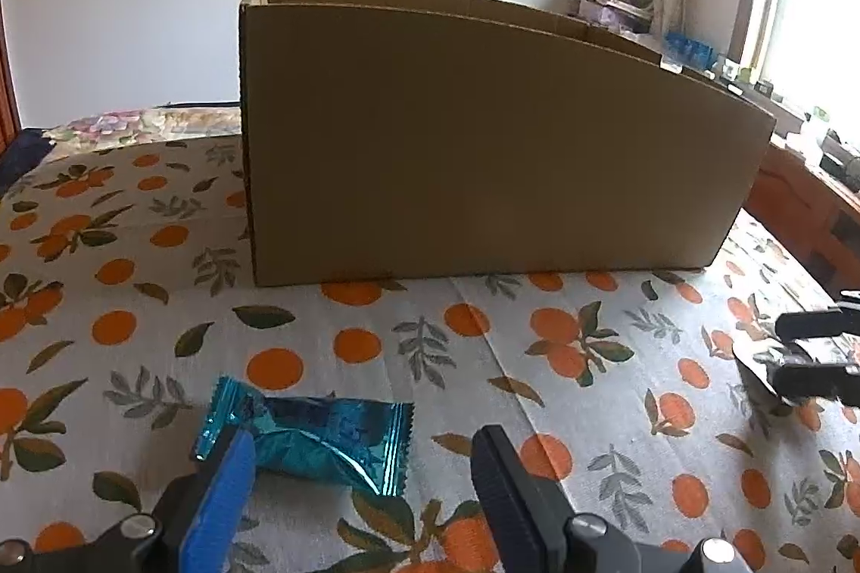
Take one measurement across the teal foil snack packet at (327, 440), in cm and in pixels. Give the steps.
Physical span ≈ 6.6 cm
Edges: (203, 423), (408, 451)
Span in pixels = sqrt((408 - 203)^2 + (451 - 423)^2) = 207 px
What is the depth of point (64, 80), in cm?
146.9
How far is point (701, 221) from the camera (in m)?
0.23
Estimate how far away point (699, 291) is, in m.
0.24
